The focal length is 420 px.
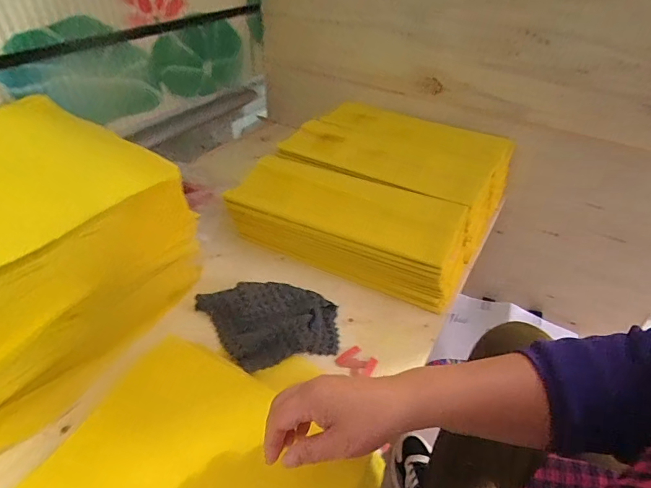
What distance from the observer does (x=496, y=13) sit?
0.745 metres

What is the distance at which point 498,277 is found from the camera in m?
0.991

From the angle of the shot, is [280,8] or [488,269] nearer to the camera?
[488,269]

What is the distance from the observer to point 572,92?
740 millimetres

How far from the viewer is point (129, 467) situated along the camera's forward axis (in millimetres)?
413

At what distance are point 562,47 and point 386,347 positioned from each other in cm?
65.1

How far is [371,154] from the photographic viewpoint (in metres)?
0.748

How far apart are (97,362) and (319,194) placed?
37.5 centimetres

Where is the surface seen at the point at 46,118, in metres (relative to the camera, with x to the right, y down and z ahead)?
(-0.366, -0.165, 0.574)

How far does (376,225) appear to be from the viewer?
0.641 m

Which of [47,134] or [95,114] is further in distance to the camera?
[95,114]

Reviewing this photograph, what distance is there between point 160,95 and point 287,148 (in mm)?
279

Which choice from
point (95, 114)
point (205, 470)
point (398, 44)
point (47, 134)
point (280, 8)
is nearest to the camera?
point (205, 470)

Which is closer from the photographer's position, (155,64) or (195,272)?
(195,272)

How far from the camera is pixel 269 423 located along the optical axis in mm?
361

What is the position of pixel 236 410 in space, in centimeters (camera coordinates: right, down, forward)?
(-9.3, 17.5, 44.4)

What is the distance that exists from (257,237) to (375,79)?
451mm

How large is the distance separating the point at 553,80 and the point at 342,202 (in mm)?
486

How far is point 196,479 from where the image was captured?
0.403 metres

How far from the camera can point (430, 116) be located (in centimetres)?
91.1

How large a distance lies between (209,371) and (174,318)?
0.156 meters

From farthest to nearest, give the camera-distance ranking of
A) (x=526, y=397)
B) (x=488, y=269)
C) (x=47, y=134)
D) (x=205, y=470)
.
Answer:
(x=488, y=269)
(x=47, y=134)
(x=205, y=470)
(x=526, y=397)

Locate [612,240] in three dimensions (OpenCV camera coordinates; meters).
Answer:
(0.601, -0.007, 0.830)
